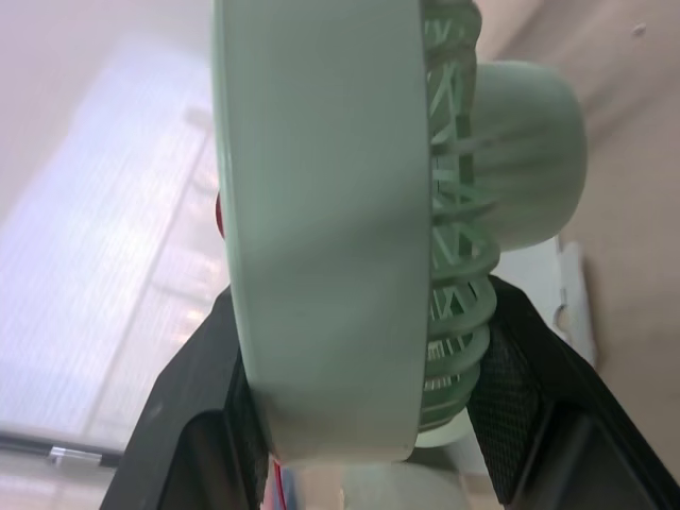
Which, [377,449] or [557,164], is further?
[557,164]

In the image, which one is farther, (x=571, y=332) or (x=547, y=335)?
(x=571, y=332)

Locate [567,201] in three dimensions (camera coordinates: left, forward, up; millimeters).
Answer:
(-59, 109, 13)

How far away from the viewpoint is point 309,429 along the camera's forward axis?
2.62 inches

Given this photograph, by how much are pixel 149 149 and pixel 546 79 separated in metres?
0.91

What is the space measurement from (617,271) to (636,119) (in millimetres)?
77

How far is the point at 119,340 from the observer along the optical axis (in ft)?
2.46

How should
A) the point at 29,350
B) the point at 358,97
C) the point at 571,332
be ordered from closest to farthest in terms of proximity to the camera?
the point at 358,97
the point at 571,332
the point at 29,350

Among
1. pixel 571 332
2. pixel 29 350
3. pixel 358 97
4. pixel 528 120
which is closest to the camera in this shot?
pixel 358 97

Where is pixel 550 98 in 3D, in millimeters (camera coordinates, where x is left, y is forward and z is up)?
(-52, 104, 39)

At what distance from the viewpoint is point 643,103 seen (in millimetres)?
201

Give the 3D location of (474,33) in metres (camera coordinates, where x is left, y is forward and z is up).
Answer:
(-0.023, 0.072, 0.038)

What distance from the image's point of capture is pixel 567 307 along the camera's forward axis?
204 mm

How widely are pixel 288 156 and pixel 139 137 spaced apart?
3.107 ft

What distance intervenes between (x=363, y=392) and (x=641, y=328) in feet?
0.51

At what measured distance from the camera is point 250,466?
0.206 feet

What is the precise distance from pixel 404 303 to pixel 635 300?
0.16 metres

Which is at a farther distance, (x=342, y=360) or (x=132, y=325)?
(x=132, y=325)

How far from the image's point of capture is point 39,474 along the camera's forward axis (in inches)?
26.38

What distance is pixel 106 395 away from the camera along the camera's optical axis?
719 millimetres

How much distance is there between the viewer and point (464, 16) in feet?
0.22

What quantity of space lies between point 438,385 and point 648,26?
0.24 meters

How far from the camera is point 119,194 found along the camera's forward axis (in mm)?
834
